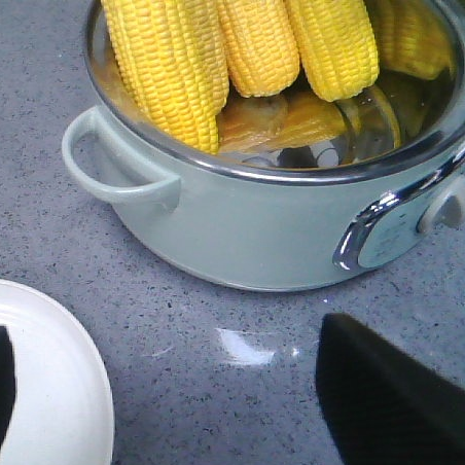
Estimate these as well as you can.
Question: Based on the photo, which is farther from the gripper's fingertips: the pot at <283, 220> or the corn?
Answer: The corn

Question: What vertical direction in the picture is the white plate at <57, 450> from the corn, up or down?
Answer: Down

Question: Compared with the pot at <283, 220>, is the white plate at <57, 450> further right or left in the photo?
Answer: Left

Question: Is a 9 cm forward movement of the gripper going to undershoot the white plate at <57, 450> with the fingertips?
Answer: Yes

